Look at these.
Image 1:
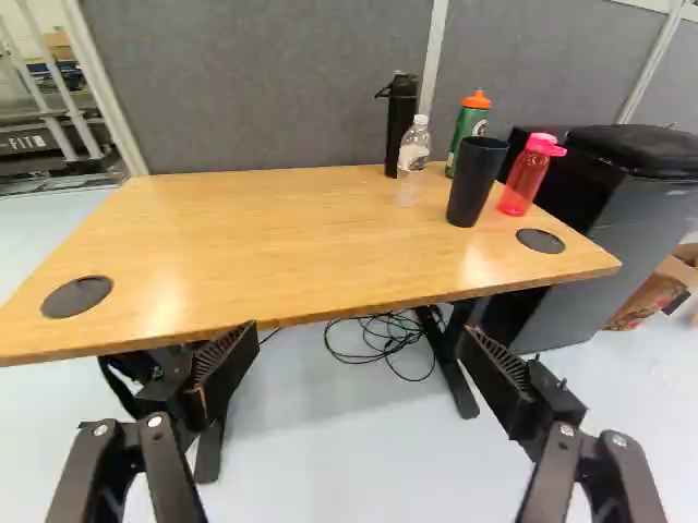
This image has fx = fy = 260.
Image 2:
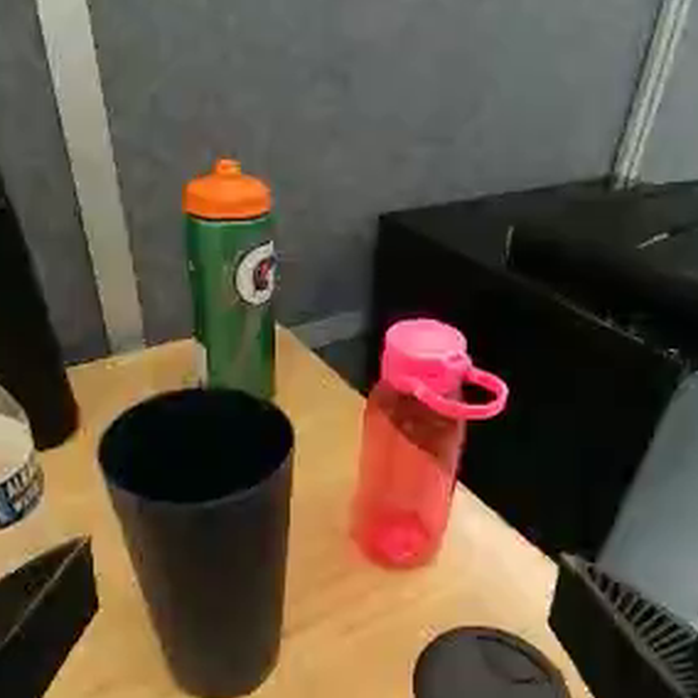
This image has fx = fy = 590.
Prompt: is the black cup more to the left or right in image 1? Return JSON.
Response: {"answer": "right"}

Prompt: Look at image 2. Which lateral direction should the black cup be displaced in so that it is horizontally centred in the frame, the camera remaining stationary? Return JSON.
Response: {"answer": "right"}

